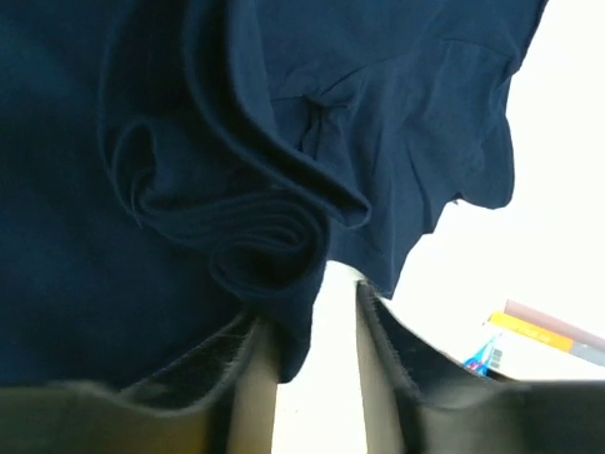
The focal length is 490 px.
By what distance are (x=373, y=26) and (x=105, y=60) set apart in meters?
0.143

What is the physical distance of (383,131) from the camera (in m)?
0.265

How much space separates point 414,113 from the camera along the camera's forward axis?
0.971ft

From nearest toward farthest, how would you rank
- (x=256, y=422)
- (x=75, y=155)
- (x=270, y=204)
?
(x=256, y=422)
(x=270, y=204)
(x=75, y=155)

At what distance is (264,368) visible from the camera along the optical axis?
0.108 metres

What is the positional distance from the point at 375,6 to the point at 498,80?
0.153 meters

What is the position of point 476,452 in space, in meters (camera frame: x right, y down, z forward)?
(0.016, 0.021, 0.045)

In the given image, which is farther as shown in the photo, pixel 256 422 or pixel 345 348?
pixel 345 348

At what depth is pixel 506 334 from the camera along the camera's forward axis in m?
0.515

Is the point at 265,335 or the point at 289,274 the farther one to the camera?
the point at 289,274

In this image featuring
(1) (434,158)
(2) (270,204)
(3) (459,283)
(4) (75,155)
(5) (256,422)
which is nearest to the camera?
(5) (256,422)

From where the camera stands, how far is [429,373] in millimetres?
82

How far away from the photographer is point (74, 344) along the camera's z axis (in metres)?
0.168

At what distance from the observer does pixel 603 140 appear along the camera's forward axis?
0.453 m

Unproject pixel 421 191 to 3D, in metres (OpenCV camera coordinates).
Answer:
(0.080, -0.024, 0.326)

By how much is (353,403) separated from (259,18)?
294mm

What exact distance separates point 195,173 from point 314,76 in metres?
0.112

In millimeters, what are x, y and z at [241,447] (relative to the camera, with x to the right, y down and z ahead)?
(-10, 36, 81)

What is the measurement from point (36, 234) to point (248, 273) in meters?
0.070

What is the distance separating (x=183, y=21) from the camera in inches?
4.96

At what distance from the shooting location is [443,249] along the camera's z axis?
406 millimetres

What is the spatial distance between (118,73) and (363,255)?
184mm

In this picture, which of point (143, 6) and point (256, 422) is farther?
point (143, 6)
